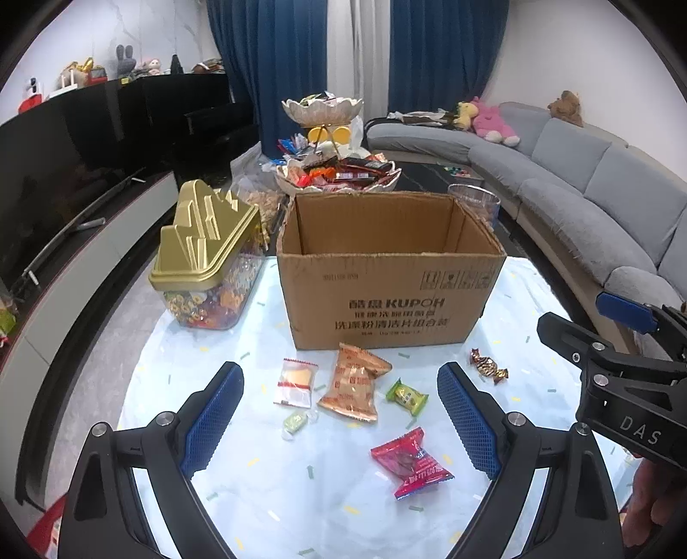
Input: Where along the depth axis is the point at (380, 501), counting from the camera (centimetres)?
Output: 19.7 centimetres from the camera.
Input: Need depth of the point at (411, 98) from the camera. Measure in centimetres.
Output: Depth: 200.1 centimetres.
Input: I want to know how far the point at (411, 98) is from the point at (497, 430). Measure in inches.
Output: I'd say 110.5 inches.
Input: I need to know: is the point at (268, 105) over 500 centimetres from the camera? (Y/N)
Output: N
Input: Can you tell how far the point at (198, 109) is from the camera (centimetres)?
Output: I'd say 159.9 centimetres.
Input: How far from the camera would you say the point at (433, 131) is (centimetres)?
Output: 164.2 centimetres or so.
